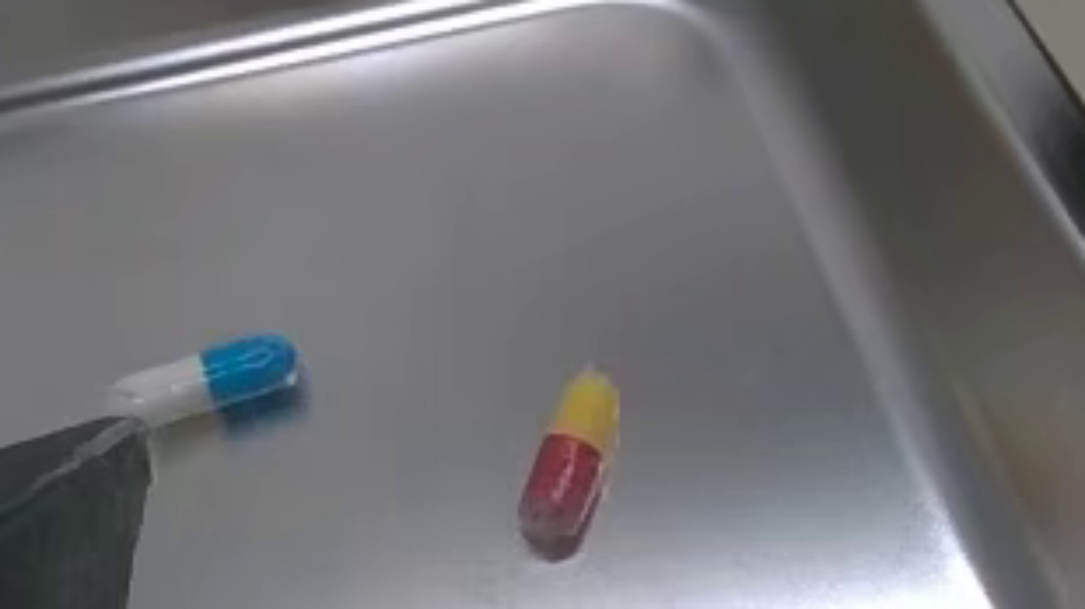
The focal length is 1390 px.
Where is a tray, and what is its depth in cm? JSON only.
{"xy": [481, 85], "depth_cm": 20.4}
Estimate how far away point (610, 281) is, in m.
0.180
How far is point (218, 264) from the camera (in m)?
0.188
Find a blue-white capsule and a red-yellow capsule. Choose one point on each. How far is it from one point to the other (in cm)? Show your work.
Blue-white capsule: pixel (232, 372), depth ≈ 17.0 cm
Red-yellow capsule: pixel (582, 435), depth ≈ 16.1 cm
Difference in the image plane ≈ 4.3 cm
Depth difference = 17.0 - 16.1 = 0.9 cm
Total distance = √(difference in the image plane² + depth difference²) = √(4.3² + 0.9²) = 4.4 cm
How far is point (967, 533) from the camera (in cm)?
15.4
